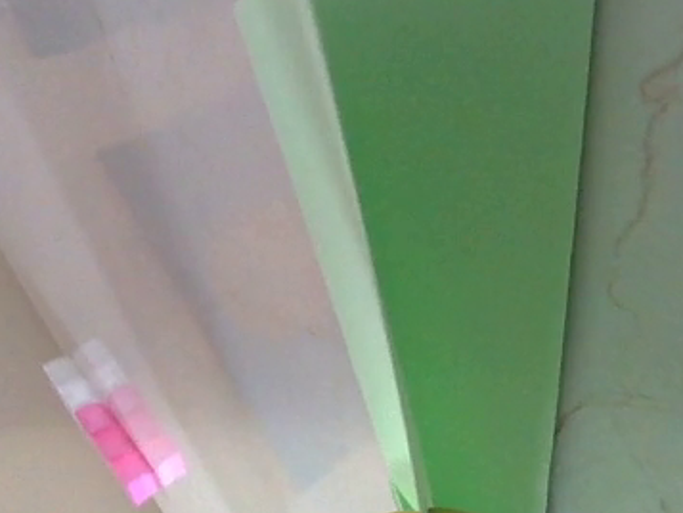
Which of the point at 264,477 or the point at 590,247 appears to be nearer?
the point at 590,247

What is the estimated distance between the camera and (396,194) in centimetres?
8.4

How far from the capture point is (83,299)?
456 millimetres

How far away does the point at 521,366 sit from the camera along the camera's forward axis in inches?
3.94

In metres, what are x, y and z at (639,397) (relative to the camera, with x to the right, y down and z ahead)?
(0.040, 0.019, 0.096)

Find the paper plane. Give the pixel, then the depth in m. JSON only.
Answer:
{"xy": [471, 205], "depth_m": 0.085}

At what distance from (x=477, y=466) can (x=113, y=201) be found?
0.206 meters

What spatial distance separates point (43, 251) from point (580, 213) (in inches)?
18.20

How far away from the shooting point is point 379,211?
8.5 centimetres

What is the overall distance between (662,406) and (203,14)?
111 mm

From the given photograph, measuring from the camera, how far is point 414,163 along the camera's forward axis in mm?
83

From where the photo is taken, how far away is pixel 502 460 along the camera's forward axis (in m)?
0.110

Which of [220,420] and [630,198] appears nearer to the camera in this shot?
[630,198]

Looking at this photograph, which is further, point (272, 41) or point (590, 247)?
point (272, 41)

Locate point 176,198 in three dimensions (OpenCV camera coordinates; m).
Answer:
(-0.046, -0.016, 0.219)

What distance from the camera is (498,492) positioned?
114 millimetres

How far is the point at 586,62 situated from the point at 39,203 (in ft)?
1.275

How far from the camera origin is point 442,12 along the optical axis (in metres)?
0.074
